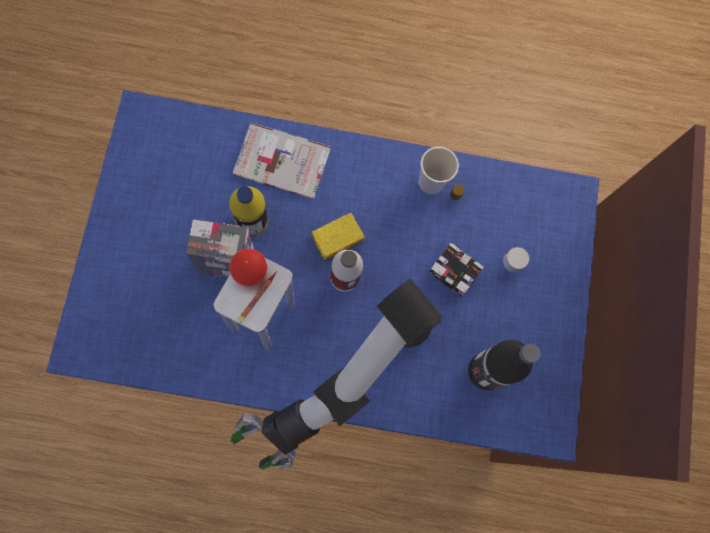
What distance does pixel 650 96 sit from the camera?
2.683m

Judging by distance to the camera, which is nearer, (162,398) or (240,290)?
(240,290)

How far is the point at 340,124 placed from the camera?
2574mm

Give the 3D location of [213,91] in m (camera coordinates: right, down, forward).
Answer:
(-0.507, -0.627, 2.573)

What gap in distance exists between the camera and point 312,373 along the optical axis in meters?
1.418

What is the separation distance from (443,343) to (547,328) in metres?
0.221

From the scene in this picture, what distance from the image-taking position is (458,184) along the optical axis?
150.1 centimetres

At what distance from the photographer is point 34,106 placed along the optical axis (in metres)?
2.517

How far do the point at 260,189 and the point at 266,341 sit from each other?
36.3 centimetres

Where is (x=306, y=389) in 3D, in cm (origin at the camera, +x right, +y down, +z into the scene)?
(-9.5, 24.1, 141.0)

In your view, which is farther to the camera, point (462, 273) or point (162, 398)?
point (162, 398)

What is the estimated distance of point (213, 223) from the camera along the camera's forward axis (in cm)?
131.4

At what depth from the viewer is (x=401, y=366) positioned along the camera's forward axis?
1432 mm

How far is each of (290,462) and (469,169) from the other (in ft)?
2.370

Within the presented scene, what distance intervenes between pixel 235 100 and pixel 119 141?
1.115m

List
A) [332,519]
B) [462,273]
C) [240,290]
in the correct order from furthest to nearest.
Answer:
1. [332,519]
2. [462,273]
3. [240,290]

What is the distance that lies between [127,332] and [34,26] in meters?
1.692

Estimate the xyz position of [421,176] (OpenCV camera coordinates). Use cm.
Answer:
(13.5, -18.5, 146.4)

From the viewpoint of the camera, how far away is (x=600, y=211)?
1705mm

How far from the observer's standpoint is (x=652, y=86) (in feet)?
8.838

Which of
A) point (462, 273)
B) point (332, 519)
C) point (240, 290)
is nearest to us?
point (240, 290)

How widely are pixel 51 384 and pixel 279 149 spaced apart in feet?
4.212
